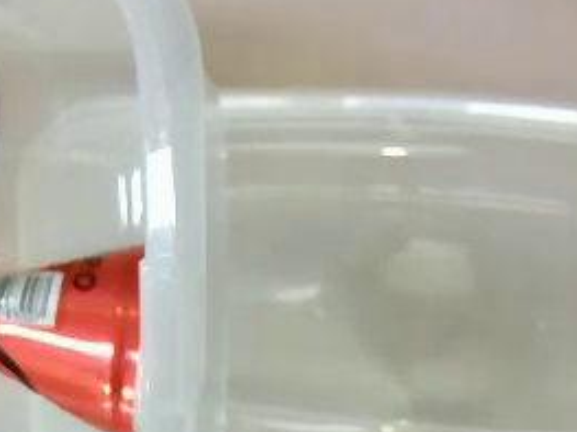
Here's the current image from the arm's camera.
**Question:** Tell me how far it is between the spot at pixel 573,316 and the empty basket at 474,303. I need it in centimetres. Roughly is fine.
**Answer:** About 5 centimetres.

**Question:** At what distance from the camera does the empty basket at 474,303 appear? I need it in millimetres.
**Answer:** About 382 millimetres.

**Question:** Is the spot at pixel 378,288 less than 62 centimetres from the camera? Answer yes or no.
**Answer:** Yes.

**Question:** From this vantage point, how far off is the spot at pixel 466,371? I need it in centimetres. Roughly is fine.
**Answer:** About 39 centimetres.

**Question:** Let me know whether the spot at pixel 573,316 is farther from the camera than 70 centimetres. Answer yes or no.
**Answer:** No.

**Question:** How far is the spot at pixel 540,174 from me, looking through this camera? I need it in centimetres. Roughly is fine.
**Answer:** About 37 centimetres.

